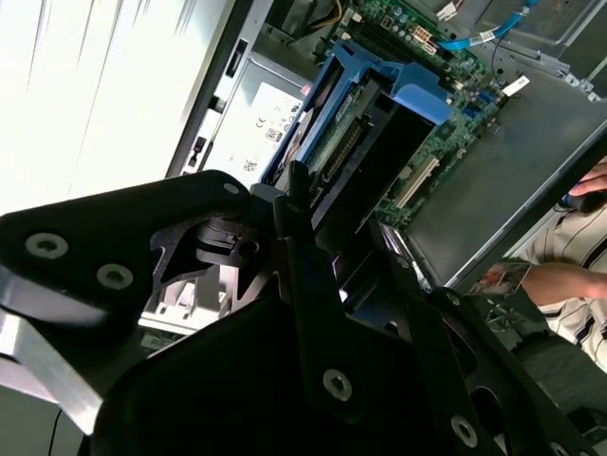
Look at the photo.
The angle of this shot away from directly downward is 38°.
